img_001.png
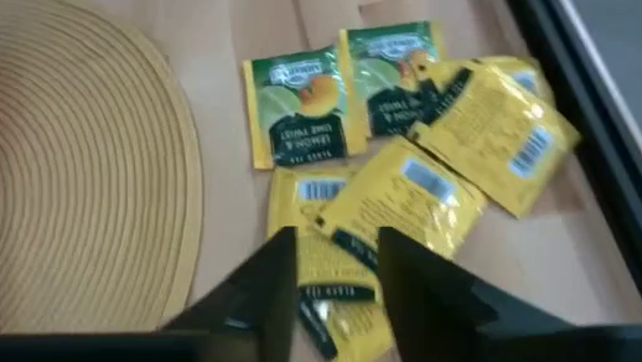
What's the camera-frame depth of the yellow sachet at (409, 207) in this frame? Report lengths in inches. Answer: 8.3 inches
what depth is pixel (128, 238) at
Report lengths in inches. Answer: 8.5 inches
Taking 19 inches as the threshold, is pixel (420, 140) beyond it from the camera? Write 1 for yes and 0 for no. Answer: 0
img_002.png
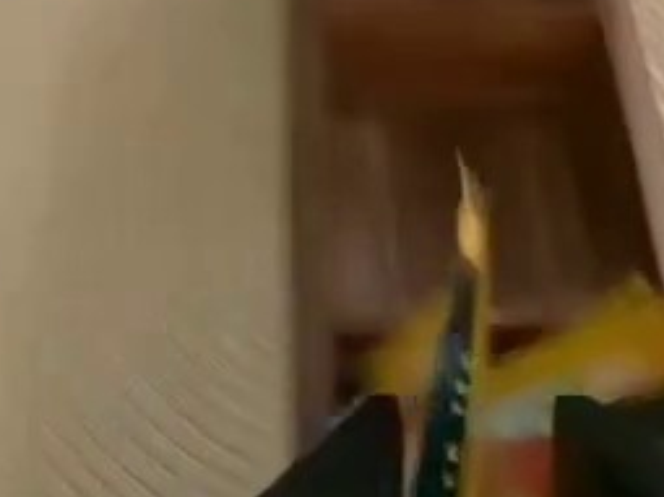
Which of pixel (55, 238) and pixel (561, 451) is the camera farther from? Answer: pixel (55, 238)
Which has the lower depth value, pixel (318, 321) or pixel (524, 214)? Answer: pixel (318, 321)
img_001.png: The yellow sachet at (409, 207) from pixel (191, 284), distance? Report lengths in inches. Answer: 4.8 inches
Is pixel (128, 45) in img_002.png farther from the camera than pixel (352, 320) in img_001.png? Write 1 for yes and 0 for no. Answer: 1
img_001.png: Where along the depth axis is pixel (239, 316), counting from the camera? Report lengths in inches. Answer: 2.4 inches
